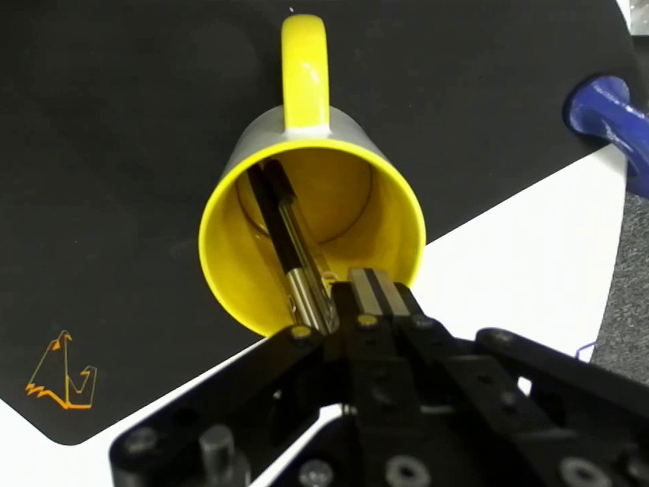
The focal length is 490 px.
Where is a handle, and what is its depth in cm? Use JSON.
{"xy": [305, 74], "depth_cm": 16.4}
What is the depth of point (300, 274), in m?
0.175
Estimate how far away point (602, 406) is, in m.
0.102
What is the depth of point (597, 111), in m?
0.240
